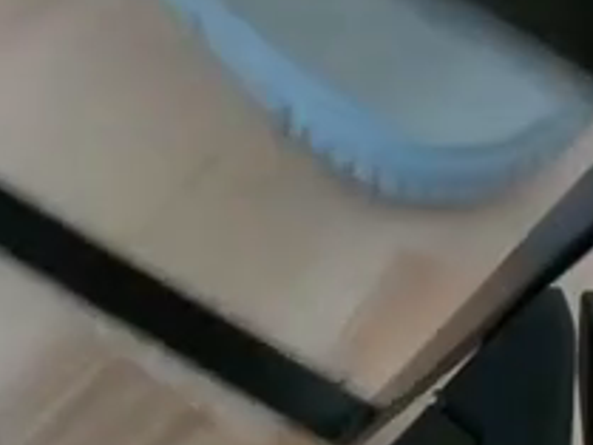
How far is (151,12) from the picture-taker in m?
0.20

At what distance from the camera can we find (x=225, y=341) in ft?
0.59

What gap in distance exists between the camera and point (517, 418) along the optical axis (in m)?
0.07

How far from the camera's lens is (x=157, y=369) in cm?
17.6

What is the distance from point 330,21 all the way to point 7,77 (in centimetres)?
6.5

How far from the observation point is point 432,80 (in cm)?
19.7

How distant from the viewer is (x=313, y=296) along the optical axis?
18.3 centimetres

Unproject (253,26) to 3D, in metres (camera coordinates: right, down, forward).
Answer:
(-0.008, -0.042, 0.198)

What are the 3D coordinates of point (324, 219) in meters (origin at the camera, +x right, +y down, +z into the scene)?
(0.006, -0.001, 0.189)

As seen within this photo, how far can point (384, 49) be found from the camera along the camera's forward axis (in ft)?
0.65

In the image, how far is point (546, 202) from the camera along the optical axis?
0.19 metres

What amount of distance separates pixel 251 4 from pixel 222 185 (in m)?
0.04

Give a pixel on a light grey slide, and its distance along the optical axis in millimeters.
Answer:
(344,75), 196 millimeters

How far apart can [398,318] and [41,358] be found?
0.212 ft

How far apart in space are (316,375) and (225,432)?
0.74 inches
